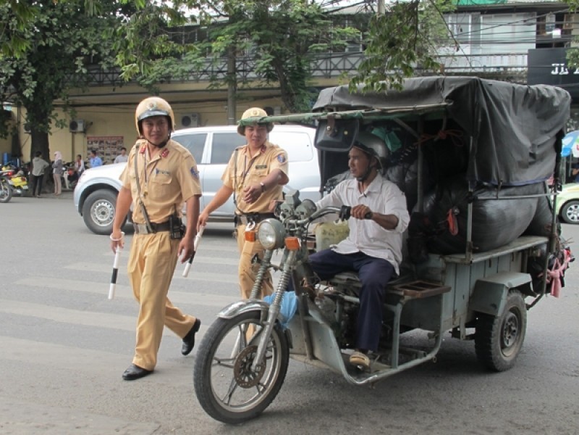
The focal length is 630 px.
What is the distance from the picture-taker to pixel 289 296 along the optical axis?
3.96 m

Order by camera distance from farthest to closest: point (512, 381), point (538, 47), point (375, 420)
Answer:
point (538, 47)
point (512, 381)
point (375, 420)

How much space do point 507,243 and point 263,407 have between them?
93.0 inches

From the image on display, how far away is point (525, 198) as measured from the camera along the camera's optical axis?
16.1 feet

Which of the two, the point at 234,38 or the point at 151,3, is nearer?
the point at 151,3

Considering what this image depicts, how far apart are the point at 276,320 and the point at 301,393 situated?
30.4 inches

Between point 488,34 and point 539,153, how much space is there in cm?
1962

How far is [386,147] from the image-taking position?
4.58 meters

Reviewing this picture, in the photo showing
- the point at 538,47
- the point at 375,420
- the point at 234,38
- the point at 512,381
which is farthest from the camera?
the point at 538,47

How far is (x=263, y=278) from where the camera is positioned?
3896 mm

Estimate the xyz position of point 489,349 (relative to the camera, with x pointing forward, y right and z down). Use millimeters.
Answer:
(4715, 1493, 980)

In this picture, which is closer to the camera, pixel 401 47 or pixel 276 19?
pixel 401 47

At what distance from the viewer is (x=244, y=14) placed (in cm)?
1825

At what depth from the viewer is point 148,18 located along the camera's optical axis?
510cm

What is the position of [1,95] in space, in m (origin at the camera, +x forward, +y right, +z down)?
(21.28, -9.69, -4.11)

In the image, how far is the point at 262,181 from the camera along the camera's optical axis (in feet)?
16.3

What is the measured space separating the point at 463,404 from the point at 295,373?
4.01 feet

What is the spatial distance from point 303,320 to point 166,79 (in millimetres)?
18952

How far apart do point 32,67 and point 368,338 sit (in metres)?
18.6

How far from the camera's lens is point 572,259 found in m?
6.09

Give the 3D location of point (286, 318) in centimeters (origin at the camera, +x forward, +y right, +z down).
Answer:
(391, -2, 62)

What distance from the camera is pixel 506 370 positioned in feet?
16.1
